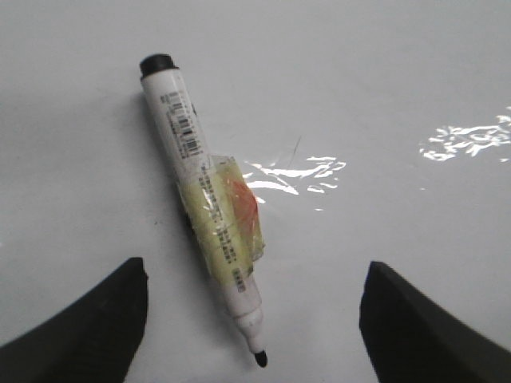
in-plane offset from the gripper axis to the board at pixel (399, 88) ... Right: 72 mm, up: 44 mm.
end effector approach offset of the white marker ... 45 mm.
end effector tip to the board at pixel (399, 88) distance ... 130 mm.
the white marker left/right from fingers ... Left: 21 mm.
